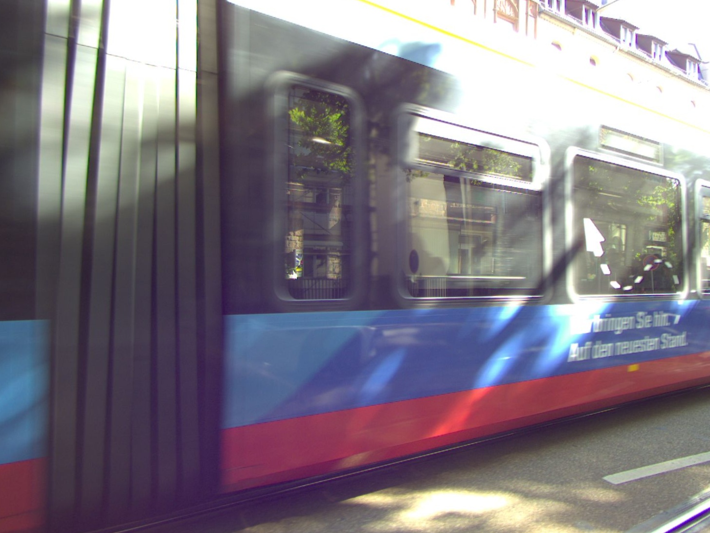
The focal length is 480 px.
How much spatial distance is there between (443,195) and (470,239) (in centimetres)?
83

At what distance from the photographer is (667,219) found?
9.62 meters

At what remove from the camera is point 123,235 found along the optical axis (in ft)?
7.32

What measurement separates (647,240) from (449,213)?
793 cm

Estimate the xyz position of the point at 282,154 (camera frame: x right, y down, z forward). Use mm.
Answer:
(-423, -630, 2820)

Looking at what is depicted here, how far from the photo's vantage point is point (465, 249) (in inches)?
132

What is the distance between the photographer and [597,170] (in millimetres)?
4215

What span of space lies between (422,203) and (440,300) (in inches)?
25.1

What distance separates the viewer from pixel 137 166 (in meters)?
2.25

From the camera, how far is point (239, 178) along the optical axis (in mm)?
2666

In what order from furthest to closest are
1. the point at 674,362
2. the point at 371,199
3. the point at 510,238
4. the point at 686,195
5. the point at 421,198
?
the point at 510,238 → the point at 686,195 → the point at 674,362 → the point at 421,198 → the point at 371,199

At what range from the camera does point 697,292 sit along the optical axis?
520 cm

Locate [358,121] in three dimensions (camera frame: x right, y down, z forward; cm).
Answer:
(2, -84, 291)

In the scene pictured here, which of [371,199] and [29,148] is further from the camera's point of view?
[371,199]

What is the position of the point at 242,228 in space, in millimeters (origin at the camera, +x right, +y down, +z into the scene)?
(-616, -198, 2639)

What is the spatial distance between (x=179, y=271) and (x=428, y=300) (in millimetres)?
1545

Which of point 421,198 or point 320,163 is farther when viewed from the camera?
point 421,198

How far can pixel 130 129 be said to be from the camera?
225 centimetres

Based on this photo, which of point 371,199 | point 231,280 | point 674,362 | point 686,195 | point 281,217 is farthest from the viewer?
point 686,195

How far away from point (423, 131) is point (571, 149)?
155 cm

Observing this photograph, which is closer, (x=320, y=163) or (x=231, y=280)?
(x=231, y=280)

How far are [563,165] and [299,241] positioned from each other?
8.64 ft

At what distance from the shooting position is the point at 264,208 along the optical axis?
109 inches
